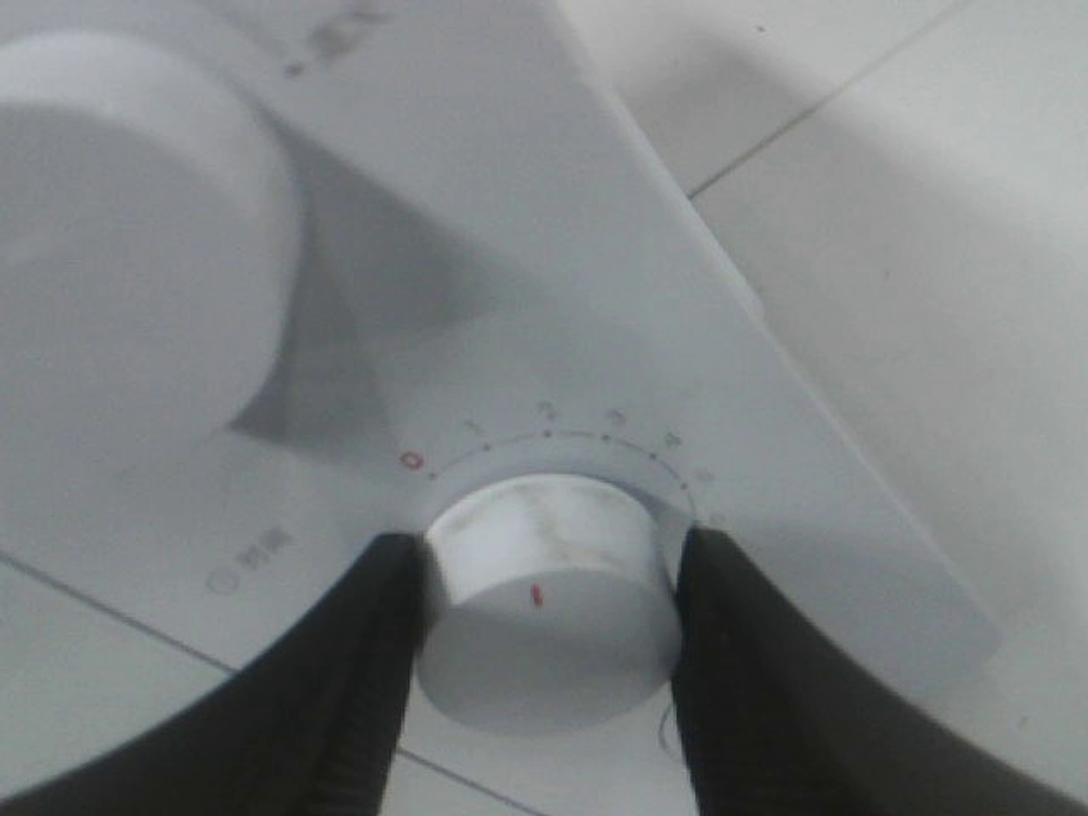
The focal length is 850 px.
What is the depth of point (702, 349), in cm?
10.7
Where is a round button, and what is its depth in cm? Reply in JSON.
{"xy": [153, 220], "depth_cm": 7.1}
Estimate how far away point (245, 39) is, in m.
0.078
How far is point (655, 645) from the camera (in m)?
0.109
